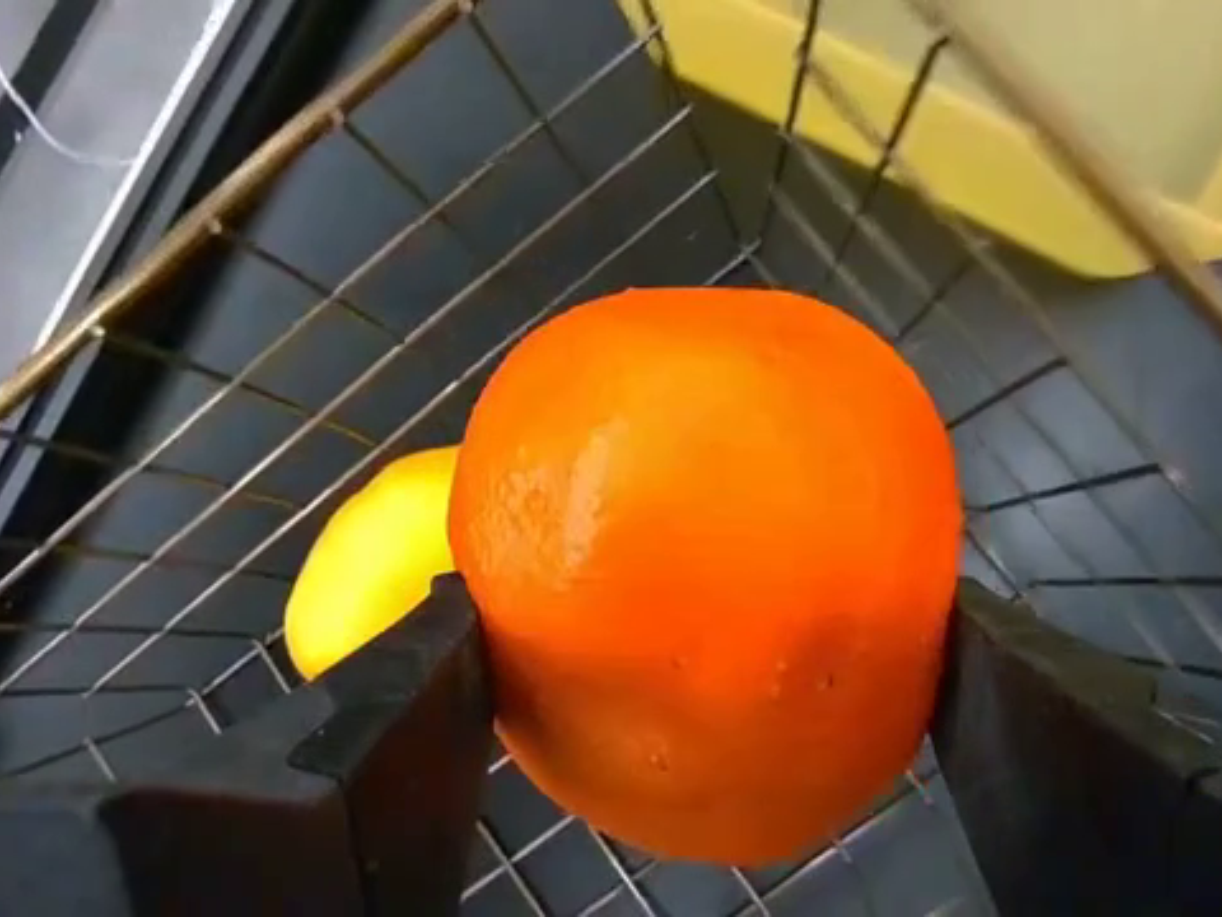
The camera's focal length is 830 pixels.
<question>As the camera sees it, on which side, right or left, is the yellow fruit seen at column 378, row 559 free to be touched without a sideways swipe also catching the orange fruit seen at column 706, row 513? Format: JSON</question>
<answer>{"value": "left"}</answer>
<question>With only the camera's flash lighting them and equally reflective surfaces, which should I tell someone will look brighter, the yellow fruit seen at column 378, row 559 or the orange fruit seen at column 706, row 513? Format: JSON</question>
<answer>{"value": "the orange fruit"}</answer>
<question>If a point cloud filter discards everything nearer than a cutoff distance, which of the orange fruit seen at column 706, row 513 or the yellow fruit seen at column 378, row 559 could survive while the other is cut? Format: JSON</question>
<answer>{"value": "the yellow fruit"}</answer>
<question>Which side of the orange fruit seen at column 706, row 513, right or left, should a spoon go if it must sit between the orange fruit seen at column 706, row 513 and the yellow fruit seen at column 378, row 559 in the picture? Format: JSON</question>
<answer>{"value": "left"}</answer>
